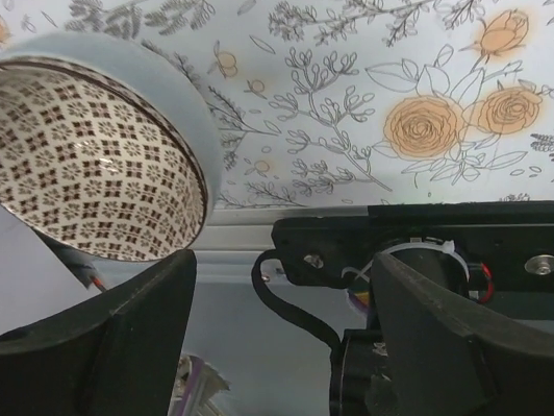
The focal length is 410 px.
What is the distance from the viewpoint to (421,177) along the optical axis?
236 millimetres

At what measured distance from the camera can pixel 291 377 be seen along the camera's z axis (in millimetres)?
496

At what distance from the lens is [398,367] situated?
11.2cm

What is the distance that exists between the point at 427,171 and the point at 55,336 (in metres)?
0.208

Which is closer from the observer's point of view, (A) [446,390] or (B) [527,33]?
(A) [446,390]

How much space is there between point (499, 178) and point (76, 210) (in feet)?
0.780

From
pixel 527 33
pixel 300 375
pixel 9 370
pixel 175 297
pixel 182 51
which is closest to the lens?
pixel 9 370

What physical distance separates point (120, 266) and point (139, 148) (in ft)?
0.641

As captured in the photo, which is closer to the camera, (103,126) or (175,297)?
(175,297)

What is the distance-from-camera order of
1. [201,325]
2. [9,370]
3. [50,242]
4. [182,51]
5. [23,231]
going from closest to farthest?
[9,370] → [182,51] → [23,231] → [50,242] → [201,325]

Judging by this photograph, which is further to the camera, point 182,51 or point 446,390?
point 182,51

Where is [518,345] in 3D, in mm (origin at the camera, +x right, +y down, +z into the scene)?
(38, 22, 63)

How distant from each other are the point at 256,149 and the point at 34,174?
0.121 metres

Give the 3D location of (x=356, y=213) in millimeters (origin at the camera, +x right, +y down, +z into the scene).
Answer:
(54, 4, 274)

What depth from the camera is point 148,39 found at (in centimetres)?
21.2

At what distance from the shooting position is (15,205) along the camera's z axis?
0.214 metres

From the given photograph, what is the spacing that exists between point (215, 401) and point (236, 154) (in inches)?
19.97

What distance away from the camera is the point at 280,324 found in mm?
403

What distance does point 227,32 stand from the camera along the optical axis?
200 millimetres

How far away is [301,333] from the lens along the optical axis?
0.408 m

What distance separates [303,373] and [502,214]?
32.2 centimetres

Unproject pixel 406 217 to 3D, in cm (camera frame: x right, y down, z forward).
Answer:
(8.4, 0.6, 26.3)

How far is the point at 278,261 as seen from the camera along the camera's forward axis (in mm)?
325
